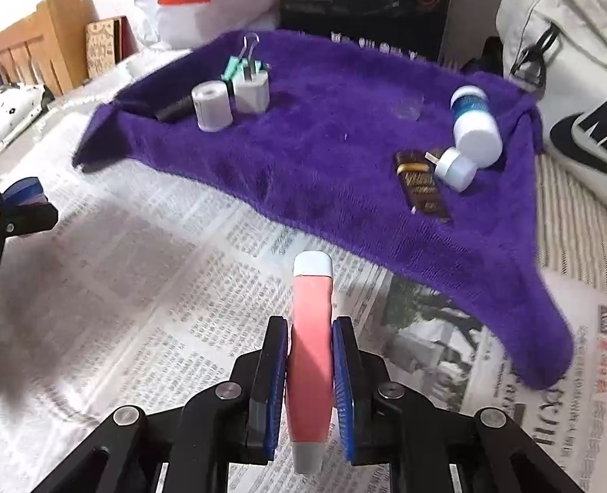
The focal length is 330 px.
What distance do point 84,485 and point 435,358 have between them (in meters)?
0.149

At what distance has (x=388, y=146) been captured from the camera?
235 mm

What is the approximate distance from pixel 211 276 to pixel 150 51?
433 millimetres

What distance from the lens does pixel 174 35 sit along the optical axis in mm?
369

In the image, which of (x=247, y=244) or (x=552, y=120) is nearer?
(x=247, y=244)

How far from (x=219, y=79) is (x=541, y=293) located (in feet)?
1.116

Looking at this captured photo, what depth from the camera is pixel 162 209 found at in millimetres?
206

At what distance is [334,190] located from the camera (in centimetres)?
16.2

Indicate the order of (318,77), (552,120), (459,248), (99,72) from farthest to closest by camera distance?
(99,72) → (318,77) → (552,120) → (459,248)

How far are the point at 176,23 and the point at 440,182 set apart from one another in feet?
1.281

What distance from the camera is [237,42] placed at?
1.077ft

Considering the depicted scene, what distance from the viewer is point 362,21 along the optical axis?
32.3 cm

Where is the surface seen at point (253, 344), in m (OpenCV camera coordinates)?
(-0.024, 0.047, 0.153)

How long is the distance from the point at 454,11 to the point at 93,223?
1.553ft

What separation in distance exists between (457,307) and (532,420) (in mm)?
76

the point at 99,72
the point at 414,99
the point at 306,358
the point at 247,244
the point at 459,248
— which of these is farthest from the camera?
the point at 99,72

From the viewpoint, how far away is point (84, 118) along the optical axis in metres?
0.289

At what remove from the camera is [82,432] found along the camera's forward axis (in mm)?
116

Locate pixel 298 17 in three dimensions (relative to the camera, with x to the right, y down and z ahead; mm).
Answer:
(-8, -292, 350)

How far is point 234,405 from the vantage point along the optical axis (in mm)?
74

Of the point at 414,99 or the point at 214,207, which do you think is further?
the point at 414,99

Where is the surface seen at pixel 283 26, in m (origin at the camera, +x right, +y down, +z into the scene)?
(-0.028, -0.291, 0.370)

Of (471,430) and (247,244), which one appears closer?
(471,430)
